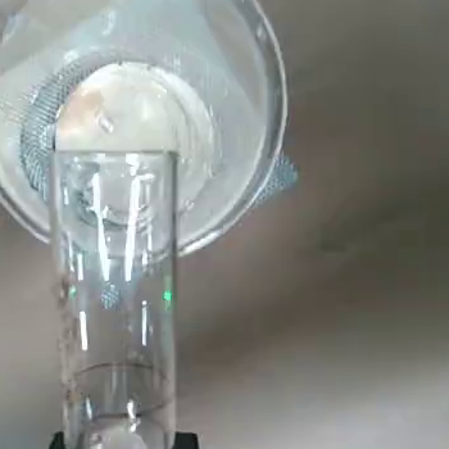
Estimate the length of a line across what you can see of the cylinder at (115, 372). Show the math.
Actual span ~ 3.0 cm
Edge pixels: (62, 372), (175, 372)
Apparent span = 175 - 62 = 113 px
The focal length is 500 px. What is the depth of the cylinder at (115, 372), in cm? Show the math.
Depth = focal length * actual span / apparent span = 500 * 3.0 / 113 = 13.3 cm
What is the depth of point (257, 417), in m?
0.431
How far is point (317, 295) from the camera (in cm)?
41.5
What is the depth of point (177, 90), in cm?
24.8
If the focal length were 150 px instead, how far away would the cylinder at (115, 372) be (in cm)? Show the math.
Depth = focal length * actual span / apparent span = 150 * 3.0 / 113 = 4.0 cm
